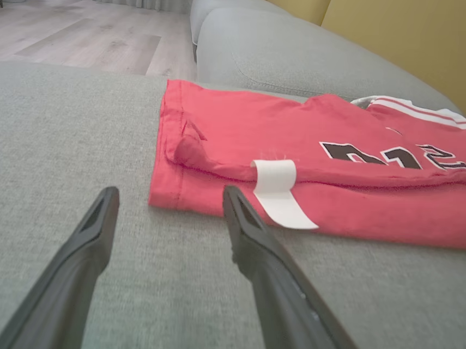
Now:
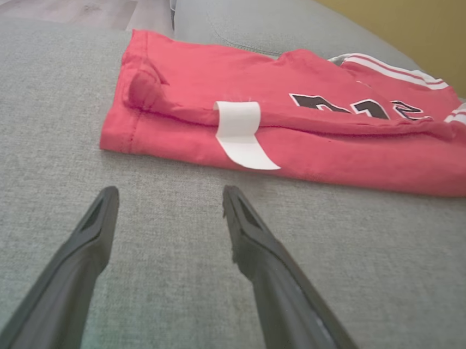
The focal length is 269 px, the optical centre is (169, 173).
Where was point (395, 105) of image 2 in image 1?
[426, 151]
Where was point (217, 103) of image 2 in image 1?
[255, 162]
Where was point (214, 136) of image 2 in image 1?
[252, 192]
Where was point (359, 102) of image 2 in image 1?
[390, 150]
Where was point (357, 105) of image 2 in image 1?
[387, 153]
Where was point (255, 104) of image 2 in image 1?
[291, 162]
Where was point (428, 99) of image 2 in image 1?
[459, 141]
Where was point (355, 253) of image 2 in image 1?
[394, 313]
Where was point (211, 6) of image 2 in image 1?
[234, 45]
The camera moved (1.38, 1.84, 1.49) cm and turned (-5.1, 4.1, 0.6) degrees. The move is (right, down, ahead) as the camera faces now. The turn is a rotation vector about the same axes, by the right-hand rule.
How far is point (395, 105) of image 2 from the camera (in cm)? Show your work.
Match in image 1: (426, 151)
Lens distortion: too large to triangulate
Depth ≈ 25.3 cm
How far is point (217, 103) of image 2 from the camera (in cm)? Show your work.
Match in image 1: (255, 162)
Lens distortion: small
Corrected for the turn = (255, 162) rotated by (5.1, -4.1, -0.6) degrees = (235, 138)
Disparity in y = 138 - 103 = 35 px
Pixels from centre = 138 - 173 = -35 px
Depth = (focal length × move down - pixels from centre × move ahead) / disparity = (269 × 1.84 - (-35) × 1.49) / 35 = (494.96 - (-52.15)) / 35 = 547.11 / 35 = 15.6 cm
